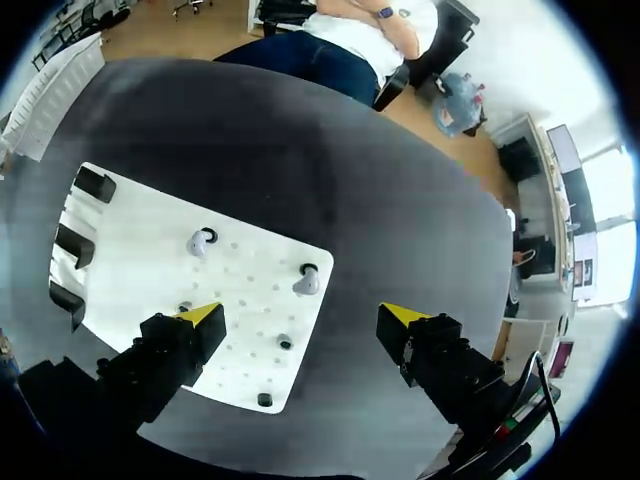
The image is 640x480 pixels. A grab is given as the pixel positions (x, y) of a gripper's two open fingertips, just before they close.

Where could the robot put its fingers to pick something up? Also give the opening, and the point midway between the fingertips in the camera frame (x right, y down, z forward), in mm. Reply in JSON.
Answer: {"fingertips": [[187, 251], [226, 242]], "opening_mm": 32, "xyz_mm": [-75, 10, 142]}

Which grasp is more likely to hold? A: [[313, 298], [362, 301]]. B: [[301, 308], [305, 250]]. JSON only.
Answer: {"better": "B", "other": "finger_hits_object"}

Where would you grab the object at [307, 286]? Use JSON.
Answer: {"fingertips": [[293, 305], [307, 254]]}

